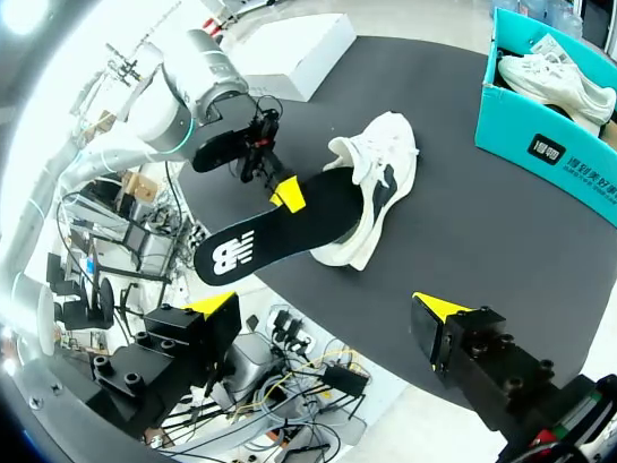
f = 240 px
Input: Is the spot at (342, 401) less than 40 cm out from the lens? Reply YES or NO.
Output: NO
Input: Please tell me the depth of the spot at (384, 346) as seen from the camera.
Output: roughly 34.4 cm
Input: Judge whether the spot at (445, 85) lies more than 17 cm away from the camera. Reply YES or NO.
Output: YES
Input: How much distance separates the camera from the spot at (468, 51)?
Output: roughly 36.0 cm
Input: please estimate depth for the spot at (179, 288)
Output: roughly 177.9 cm
